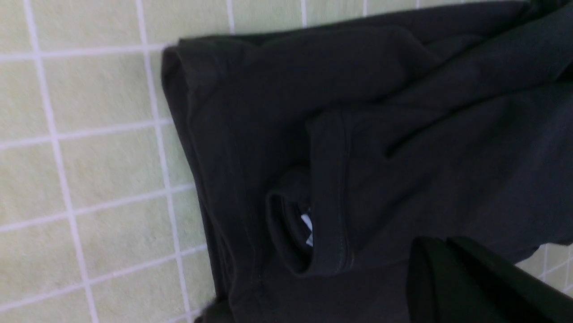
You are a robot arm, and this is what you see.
[request] which is nearer, the shirt at (358,134) or the spot at pixel (88,25)
[reply] the spot at pixel (88,25)
[request] Please determine how far apart the spot at pixel (320,253) and the shirt at (358,134) are.
[reply] 7.5 centimeters
[request] What depth does the camera see the spot at pixel (320,253) at?
[reply] 22.4 centimeters
